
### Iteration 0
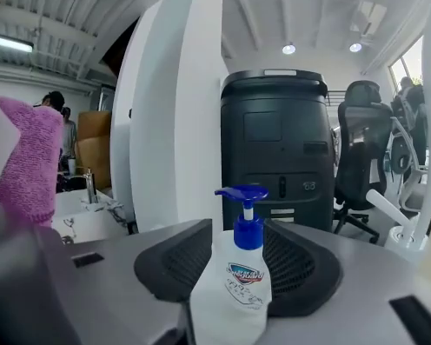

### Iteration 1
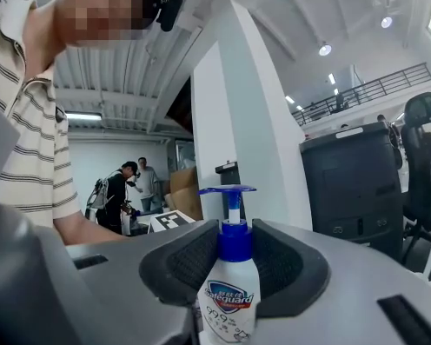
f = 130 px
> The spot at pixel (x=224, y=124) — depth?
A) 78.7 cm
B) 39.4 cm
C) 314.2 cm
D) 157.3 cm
D
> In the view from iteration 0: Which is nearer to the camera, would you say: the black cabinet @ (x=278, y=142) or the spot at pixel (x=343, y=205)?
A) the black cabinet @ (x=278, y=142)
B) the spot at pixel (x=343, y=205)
A
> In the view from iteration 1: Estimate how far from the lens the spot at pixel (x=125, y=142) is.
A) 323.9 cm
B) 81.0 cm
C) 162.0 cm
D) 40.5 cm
A
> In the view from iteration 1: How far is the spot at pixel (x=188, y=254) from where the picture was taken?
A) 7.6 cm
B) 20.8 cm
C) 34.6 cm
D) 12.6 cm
A
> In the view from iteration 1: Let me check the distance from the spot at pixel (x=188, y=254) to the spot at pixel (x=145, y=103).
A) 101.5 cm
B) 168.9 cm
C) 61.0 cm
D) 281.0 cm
D
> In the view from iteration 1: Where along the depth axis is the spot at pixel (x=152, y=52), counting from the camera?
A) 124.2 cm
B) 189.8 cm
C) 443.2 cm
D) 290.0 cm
A
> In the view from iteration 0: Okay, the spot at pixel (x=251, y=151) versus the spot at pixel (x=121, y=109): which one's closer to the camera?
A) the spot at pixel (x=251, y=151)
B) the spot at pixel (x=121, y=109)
A
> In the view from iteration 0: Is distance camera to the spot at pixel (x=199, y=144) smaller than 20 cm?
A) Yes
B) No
B
